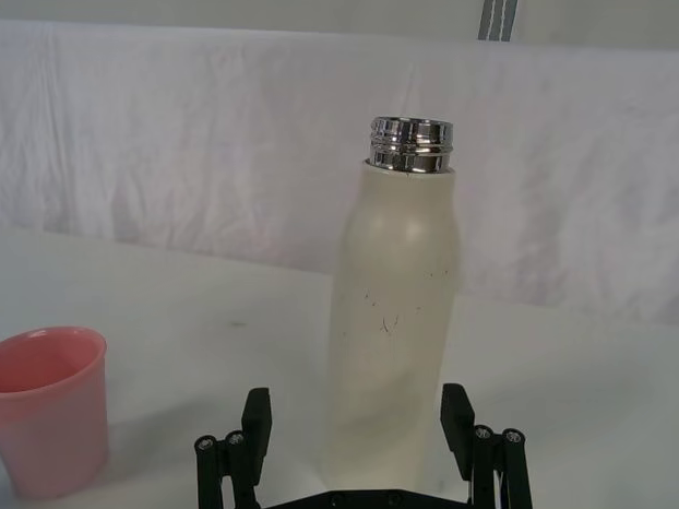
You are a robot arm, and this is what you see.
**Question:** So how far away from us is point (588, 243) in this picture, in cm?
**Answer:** Roughly 56 cm from the viewpoint.

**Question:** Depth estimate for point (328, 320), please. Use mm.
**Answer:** Roughly 474 mm from the viewpoint.

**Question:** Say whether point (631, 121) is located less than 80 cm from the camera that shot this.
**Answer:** yep

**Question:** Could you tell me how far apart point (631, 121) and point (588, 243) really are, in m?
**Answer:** Around 0.15 m, point to point.

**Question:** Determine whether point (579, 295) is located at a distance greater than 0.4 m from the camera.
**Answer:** yep

